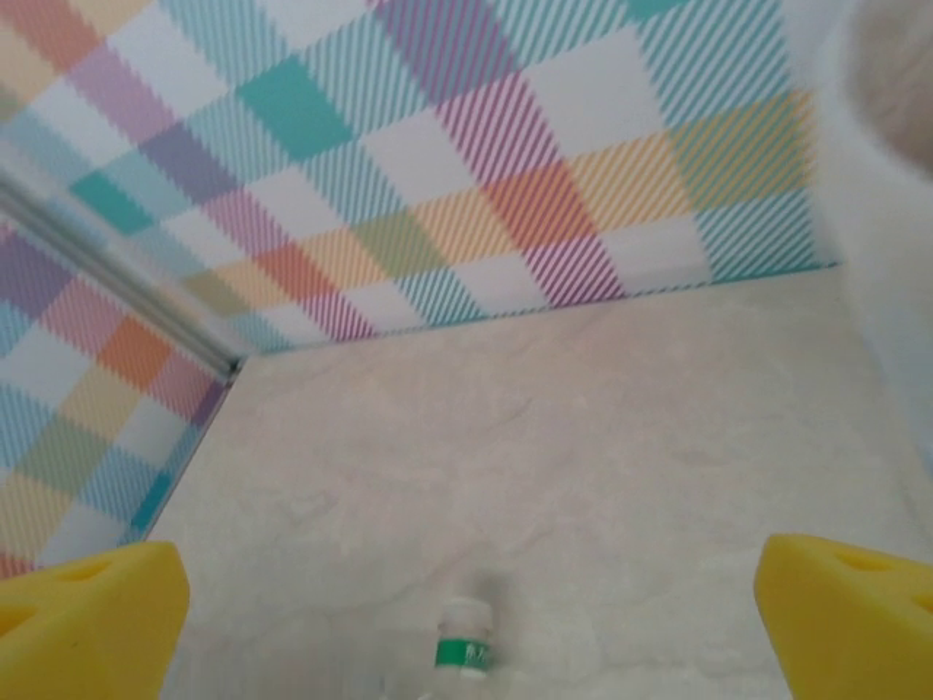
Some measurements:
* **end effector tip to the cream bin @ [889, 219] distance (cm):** 16
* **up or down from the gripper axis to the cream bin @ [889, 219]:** up
